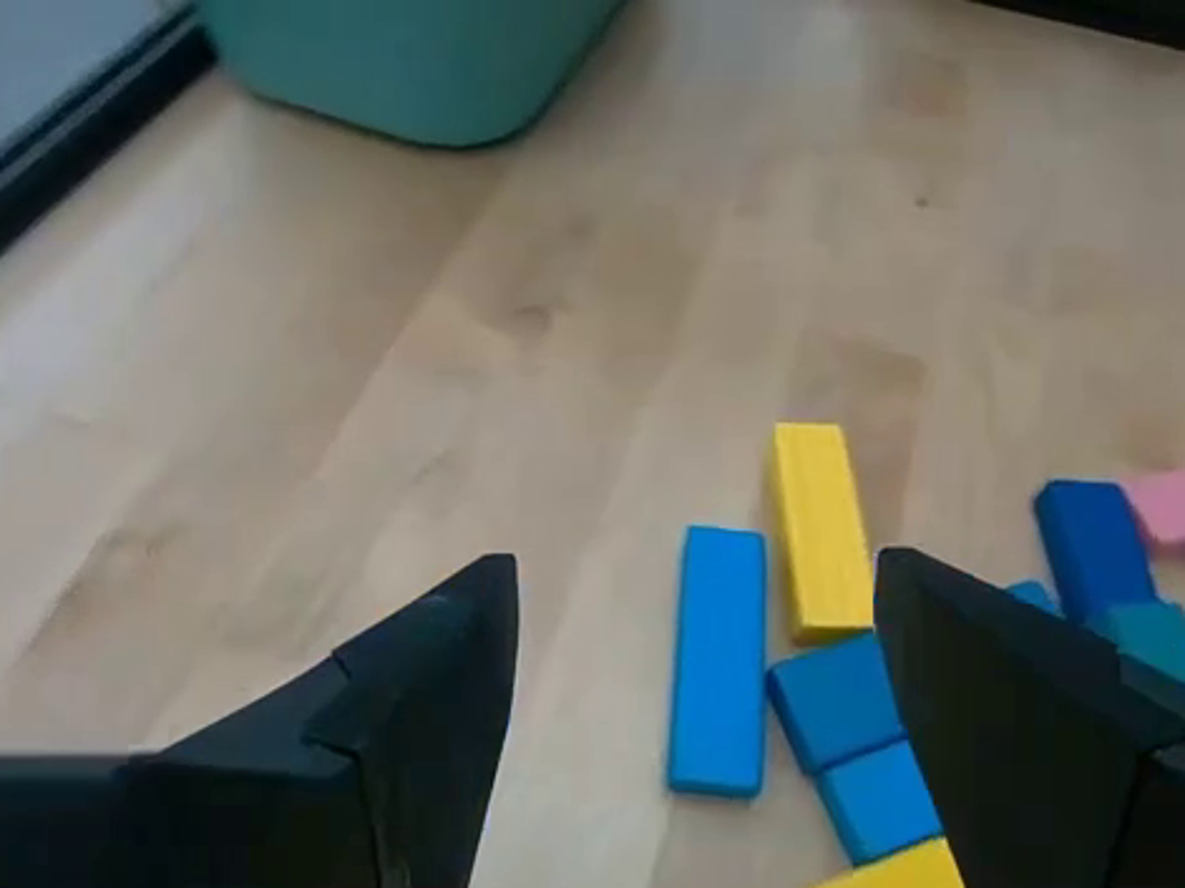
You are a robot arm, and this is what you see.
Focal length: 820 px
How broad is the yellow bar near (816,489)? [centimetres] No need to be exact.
3 centimetres, roughly.
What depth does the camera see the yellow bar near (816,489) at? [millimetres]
It's about 260 millimetres away.
